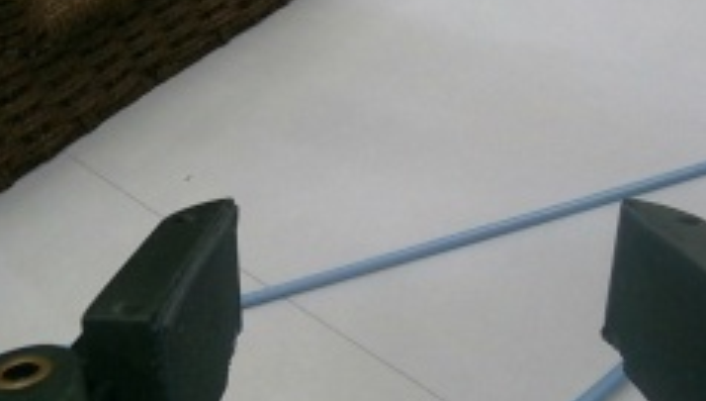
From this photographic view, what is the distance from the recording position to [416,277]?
0.242 m

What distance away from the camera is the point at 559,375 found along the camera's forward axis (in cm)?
20.1

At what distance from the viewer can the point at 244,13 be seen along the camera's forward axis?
1.321 feet

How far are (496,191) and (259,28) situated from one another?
0.703 feet

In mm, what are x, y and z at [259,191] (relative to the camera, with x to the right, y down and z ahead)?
(-43, -4, 297)

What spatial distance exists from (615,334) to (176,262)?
2.72 inches

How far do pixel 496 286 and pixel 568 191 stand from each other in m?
0.055

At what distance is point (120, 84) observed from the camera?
0.367 m

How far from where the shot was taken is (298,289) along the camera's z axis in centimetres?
24.9

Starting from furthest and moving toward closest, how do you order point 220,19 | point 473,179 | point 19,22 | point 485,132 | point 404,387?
point 220,19 > point 19,22 > point 485,132 > point 473,179 > point 404,387

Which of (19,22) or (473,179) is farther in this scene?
(19,22)

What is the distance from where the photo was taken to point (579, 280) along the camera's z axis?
225 mm

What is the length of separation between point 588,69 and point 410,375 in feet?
0.598

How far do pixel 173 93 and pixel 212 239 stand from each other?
0.998 ft

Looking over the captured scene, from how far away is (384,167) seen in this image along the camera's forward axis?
29.0 centimetres

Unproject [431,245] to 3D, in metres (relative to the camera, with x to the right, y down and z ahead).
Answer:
(0.031, 0.017, 0.249)

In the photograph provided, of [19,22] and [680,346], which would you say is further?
[19,22]

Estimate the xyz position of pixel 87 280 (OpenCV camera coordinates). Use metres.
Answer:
(-0.114, 0.035, 0.278)

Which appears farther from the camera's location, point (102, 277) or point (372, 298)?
point (102, 277)

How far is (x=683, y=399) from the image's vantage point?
8.2 centimetres

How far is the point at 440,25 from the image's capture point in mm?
367

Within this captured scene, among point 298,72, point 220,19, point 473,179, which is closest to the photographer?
point 473,179
